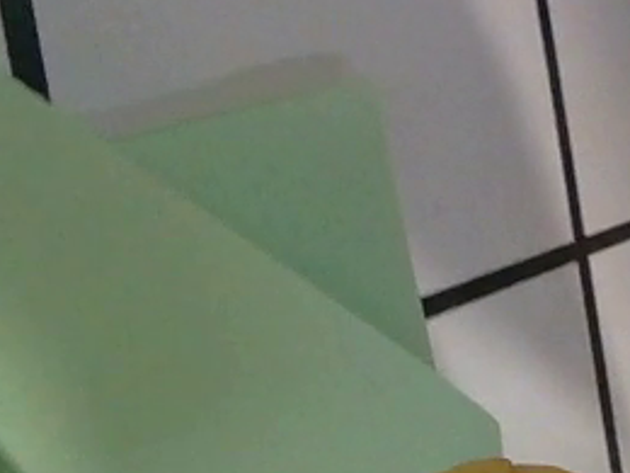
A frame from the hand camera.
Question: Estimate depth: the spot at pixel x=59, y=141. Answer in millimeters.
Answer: Roughly 111 millimeters.

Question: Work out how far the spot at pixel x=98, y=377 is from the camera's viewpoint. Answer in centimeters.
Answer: Roughly 11.1 centimeters.

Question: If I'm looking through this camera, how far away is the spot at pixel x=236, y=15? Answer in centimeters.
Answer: Roughly 13.6 centimeters.

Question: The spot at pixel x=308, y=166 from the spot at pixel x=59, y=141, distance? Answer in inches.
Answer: Roughly 1.6 inches.

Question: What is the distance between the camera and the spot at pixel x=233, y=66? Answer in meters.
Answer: Roughly 0.135 meters.

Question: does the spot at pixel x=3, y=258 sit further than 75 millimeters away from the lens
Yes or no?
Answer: Yes.

